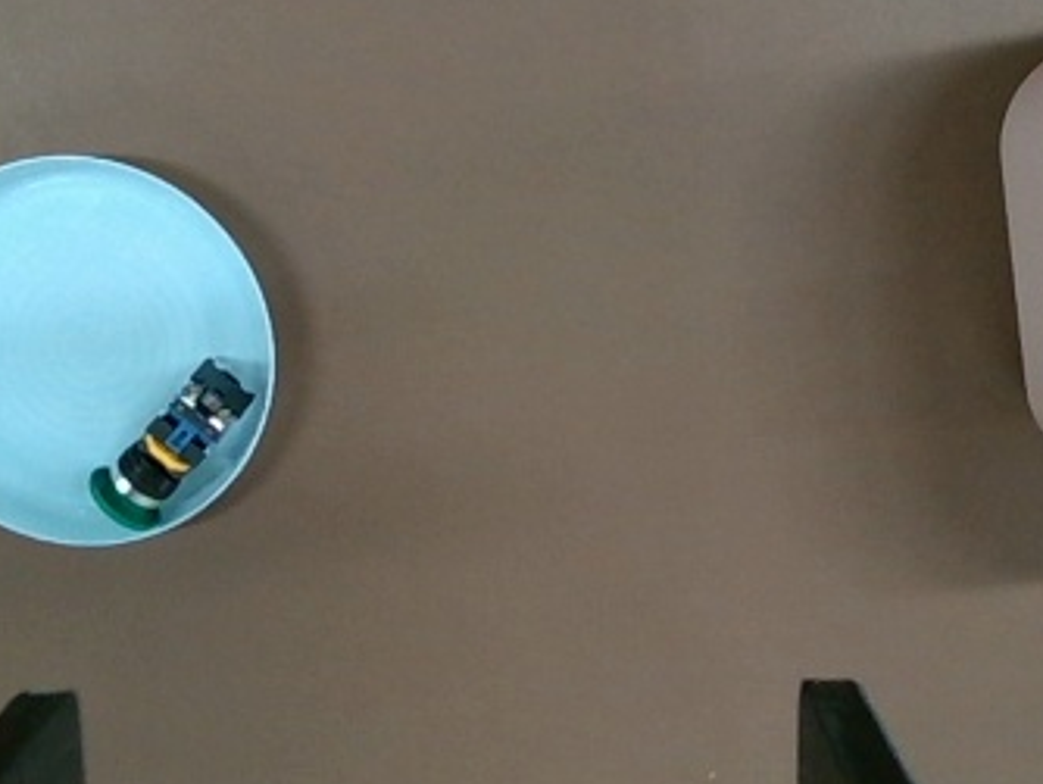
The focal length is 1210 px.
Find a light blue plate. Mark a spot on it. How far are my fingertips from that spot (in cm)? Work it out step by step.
Where the fingertips would meet: at (449, 705), depth: about 16.4 cm
Light blue plate: at (60, 295), depth: about 57.1 cm
Forward = object depth - fingertip depth = 57.1 - 16.4 = 40.7 cm
Right of the fingertips: about -20.9 cm
Down from the fingertips: about -4.0 cm
Total distance = sqrt(forward^2 + right^2 + down^2) = sqrt(40.7^2 + (-20.9)^2 + (-4.0)^2) = 45.9 cm
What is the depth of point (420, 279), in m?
0.566
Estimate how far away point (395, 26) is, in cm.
55.0
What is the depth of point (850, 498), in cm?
57.5
